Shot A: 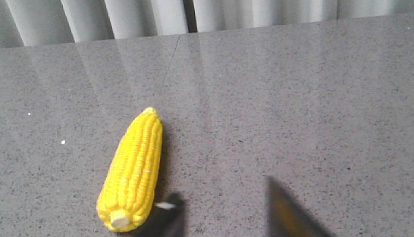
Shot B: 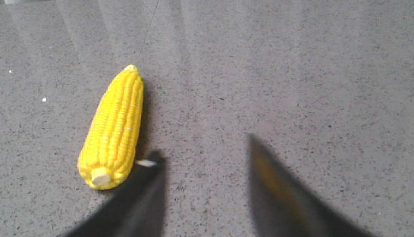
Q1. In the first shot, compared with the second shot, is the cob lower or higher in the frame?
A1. lower

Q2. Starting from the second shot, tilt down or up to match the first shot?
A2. up

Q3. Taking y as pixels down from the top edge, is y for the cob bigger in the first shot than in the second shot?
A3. yes

